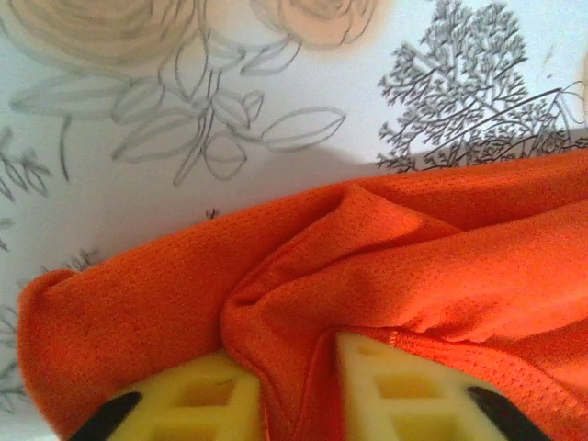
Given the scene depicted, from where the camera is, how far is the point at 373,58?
0.082 metres

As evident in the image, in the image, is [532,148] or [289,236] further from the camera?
[532,148]

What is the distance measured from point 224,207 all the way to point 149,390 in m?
0.039

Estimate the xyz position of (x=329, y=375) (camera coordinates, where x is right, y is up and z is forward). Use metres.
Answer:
(0.007, -0.036, 0.082)

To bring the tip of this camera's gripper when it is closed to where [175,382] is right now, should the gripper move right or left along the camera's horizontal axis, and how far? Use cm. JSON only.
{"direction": "left", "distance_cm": 2.5}

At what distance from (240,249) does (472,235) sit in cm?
5.5

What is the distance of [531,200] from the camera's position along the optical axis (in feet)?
0.315

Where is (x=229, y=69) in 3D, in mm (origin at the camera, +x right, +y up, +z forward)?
(-14, 31, 72)

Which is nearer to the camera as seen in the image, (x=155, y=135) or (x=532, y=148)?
(x=155, y=135)

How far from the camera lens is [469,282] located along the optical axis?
82 millimetres

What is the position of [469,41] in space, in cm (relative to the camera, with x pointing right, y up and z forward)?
(4.3, 4.5, 8.9)

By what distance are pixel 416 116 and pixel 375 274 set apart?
4.2 centimetres

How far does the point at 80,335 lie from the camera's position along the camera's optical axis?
6.8 centimetres

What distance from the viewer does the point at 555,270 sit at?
0.285 ft

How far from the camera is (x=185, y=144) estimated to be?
73mm

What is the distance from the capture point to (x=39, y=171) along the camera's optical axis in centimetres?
6.6

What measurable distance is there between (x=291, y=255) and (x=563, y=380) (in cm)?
8.9

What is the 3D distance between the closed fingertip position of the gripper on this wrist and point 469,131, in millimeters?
75

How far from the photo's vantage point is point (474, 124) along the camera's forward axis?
0.319 feet

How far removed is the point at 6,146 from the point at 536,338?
13.4 cm

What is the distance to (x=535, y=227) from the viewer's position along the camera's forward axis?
0.088m

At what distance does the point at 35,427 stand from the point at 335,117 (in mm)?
98

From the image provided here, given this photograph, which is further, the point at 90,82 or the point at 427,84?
the point at 427,84

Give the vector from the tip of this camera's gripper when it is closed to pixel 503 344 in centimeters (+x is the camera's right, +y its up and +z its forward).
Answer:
(5.5, 0.0, 0.3)
